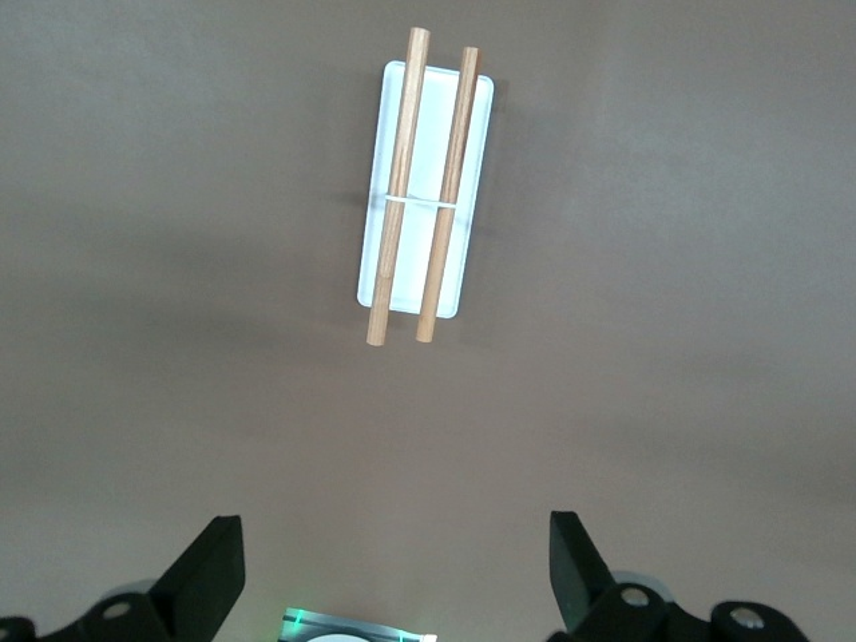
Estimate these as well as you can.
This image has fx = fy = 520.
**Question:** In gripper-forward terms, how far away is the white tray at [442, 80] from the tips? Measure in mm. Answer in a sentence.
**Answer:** The fingertips would draw even with the white tray at [442, 80] after a forward move of 354 mm.

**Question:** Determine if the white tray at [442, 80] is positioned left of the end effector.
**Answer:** No

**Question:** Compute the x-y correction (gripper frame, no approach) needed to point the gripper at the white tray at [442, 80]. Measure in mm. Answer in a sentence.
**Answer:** To center the white tray at [442, 80] on the tool axis, the gripper moves 19 mm right and 267 mm up.

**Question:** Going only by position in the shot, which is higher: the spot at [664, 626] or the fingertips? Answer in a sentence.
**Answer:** In the shot, the fingertips appear higher than the spot at [664, 626].

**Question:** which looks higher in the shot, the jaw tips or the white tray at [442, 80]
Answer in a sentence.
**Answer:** The white tray at [442, 80] is higher in the shot.

